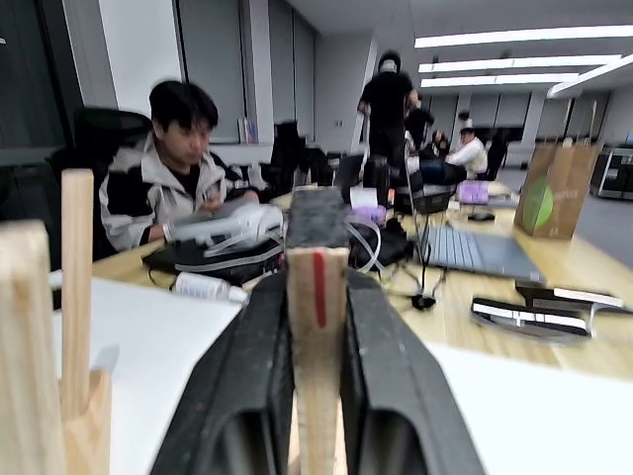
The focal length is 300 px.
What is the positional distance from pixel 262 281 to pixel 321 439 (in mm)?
56

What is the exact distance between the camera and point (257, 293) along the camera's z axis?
2.96 inches

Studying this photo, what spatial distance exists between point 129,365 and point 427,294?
19.07 inches

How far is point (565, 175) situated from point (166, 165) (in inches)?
50.27

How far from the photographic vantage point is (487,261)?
2.325 ft

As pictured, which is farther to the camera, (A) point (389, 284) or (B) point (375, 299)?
(A) point (389, 284)

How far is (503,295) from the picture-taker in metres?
0.576

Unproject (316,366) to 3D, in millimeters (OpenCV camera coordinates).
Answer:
(0, 28, 77)

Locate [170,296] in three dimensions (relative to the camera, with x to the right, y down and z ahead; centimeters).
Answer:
(-25.8, 7.3, 53.5)

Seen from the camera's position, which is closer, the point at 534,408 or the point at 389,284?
the point at 534,408

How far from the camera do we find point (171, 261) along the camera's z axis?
64.5 centimetres

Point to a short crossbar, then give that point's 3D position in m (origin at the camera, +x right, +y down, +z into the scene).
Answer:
[317, 326], at (0.000, 0.016, 0.069)

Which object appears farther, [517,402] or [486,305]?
[486,305]

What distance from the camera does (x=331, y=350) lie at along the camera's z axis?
2.91 inches

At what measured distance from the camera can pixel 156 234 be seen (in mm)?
990

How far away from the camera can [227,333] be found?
0.065m

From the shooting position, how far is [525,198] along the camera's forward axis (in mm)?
1023

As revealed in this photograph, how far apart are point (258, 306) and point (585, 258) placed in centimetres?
99.8
